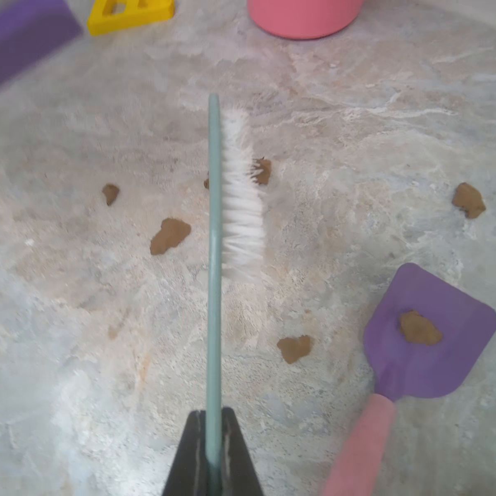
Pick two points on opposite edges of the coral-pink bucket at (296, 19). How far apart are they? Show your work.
Actual size ~ 13.4 cm
Edge pixels: (252, 19), (353, 19)
Size in the image = 353 - 252 = 101 px
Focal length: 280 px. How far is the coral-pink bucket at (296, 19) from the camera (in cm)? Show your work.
Distance from the camera = focal length * actual size / size in the image = 280 * 13.4 / 101 = 37.1 cm
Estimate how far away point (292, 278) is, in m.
0.25
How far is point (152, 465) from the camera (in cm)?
20.8
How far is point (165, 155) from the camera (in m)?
0.33
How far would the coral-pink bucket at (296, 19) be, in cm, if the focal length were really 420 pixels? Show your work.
Distance from the camera = focal length * actual size / size in the image = 420 * 13.4 / 101 = 55.7 cm
